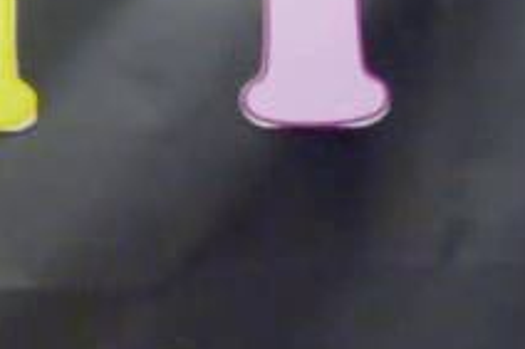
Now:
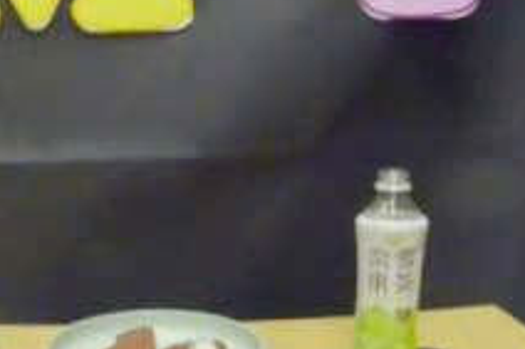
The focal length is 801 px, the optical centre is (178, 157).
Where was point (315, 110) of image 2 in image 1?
[179, 232]
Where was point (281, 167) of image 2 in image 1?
[132, 299]
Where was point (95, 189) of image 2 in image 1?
out of view
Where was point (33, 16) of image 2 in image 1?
out of view
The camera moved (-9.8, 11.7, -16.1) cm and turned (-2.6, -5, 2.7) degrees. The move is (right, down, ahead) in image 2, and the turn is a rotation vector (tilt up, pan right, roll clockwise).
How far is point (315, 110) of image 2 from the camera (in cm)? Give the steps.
Same point in image 1: (179, 232)
Lens distortion: too large to triangulate
Depth ~ 95.9 cm
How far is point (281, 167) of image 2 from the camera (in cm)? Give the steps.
Same point in image 1: (132, 299)
Lens distortion: too large to triangulate
Depth ~ 96.2 cm
